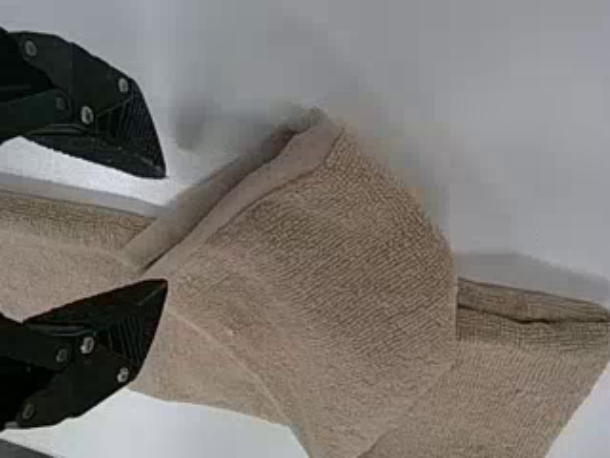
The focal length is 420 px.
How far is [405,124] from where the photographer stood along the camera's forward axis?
0.175 m

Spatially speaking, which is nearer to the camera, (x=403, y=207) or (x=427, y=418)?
(x=403, y=207)

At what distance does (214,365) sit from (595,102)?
254 mm

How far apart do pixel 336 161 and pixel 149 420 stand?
1.033 feet

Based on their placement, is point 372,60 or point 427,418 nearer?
point 372,60

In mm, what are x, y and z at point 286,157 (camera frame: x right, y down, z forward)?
(-7, -30, 172)

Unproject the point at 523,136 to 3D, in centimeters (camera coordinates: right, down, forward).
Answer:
(9.0, -3.8, 16.8)

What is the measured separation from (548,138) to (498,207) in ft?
0.118

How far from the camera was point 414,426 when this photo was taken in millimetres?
257

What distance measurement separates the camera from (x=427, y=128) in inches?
6.86

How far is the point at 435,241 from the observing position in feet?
0.591

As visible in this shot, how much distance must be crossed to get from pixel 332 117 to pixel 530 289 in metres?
0.134

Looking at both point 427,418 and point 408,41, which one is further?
point 427,418

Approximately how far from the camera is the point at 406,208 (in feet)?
0.576

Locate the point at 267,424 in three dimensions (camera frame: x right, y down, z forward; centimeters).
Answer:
(-2.9, 15.4, 32.6)

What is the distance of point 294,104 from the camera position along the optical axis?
7.10 inches

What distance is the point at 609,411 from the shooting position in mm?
247

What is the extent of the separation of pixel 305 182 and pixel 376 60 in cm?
5.6

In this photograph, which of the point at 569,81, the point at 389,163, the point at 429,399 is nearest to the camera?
the point at 569,81

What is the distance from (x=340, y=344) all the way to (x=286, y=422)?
4.77 inches

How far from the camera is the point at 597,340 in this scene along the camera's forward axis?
0.191 metres

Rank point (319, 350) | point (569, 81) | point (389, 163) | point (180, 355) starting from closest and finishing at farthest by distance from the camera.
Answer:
point (569, 81) → point (389, 163) → point (319, 350) → point (180, 355)

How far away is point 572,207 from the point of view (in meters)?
0.181
